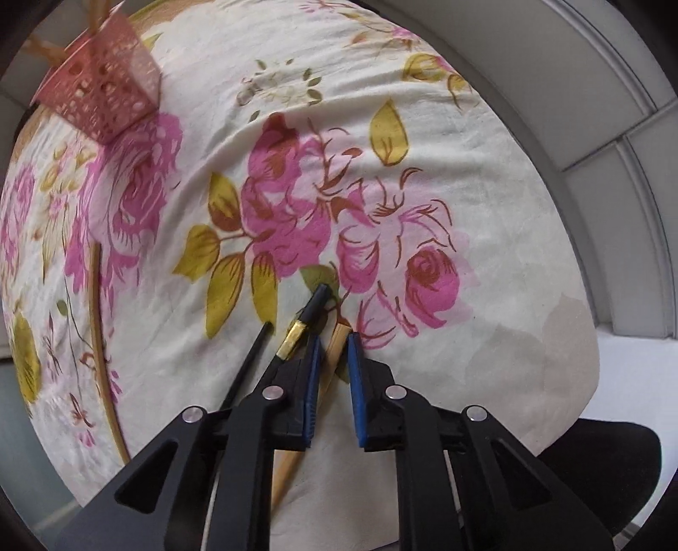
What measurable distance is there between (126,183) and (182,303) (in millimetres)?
108

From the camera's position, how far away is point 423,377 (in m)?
0.125

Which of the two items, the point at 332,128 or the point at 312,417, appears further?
the point at 332,128

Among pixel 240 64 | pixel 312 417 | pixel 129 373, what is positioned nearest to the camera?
pixel 312 417

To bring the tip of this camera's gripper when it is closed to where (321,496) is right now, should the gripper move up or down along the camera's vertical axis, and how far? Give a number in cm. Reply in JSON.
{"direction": "down", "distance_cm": 9.4}

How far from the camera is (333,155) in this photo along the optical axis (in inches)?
5.35

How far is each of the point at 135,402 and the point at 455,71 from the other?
34.3 centimetres

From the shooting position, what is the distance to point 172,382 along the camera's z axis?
0.407ft

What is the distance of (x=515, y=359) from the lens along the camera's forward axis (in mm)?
123

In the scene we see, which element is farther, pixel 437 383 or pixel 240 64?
pixel 240 64

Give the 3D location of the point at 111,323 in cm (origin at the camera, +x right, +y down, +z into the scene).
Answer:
(-15.1, 2.9, 12.7)

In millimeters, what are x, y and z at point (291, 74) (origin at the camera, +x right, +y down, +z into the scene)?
(-31, -146, 142)

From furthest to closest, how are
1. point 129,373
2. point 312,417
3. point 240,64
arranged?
point 240,64 > point 129,373 > point 312,417

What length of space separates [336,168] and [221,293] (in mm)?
91

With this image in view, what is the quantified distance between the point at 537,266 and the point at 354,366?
13.0 centimetres

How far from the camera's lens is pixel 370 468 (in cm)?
12.0

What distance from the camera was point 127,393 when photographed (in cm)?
12.3

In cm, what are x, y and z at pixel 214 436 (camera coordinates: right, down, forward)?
(-3.6, 4.6, 6.1)

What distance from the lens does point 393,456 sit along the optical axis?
120 mm

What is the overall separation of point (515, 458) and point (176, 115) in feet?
0.852

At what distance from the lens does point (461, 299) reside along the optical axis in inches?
5.04

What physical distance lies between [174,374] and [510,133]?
277mm

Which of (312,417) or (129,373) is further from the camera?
(129,373)

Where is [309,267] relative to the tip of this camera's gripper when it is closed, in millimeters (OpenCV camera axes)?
(-14, -43, 1)

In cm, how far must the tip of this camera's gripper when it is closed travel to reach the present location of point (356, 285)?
3.6

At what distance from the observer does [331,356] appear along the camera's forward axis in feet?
0.410

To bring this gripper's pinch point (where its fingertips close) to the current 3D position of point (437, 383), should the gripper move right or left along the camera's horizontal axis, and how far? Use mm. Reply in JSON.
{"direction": "right", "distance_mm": 53}
